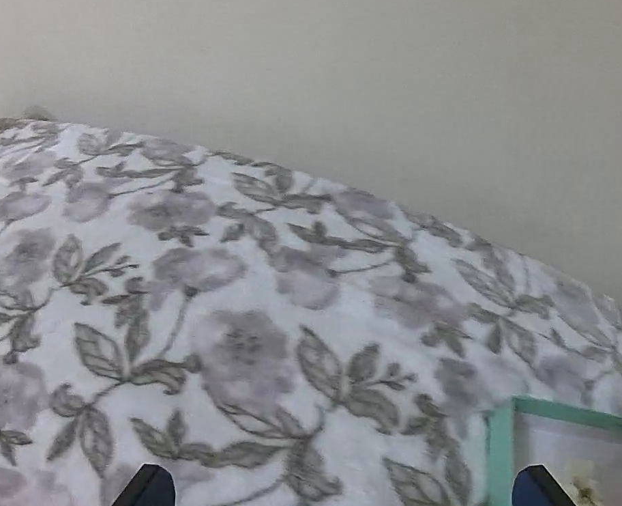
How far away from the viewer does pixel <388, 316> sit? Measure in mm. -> 284 mm or so.
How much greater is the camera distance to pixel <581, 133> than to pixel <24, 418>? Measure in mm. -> Pixel <581, 133> is 120 mm farther back.
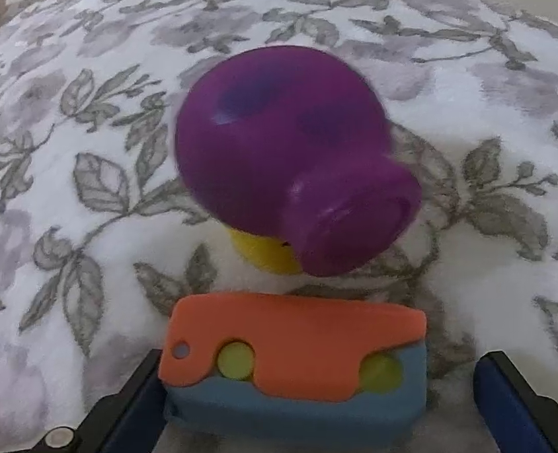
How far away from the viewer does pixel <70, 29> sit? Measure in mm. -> 303 mm or so.
